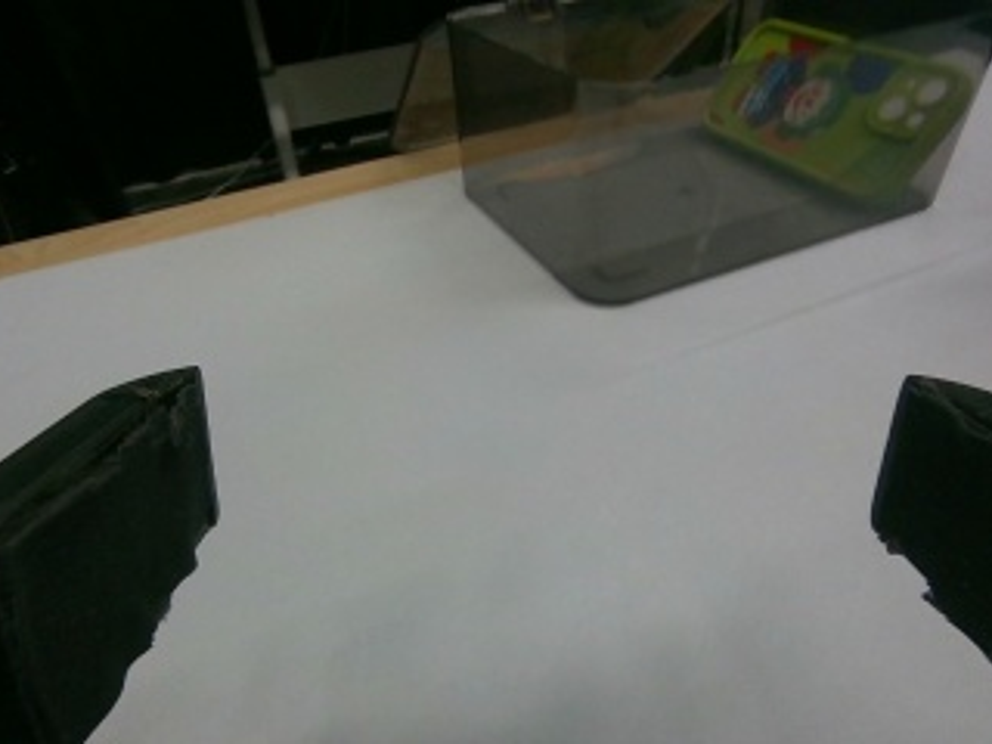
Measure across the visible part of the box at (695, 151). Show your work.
Physical size ≈ 25.4 cm
Edges: (463, 151), (950, 151)
Size in pixels = 950 - 463 = 487 px
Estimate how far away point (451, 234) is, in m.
0.37
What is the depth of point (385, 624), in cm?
19.2
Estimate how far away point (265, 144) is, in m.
1.72
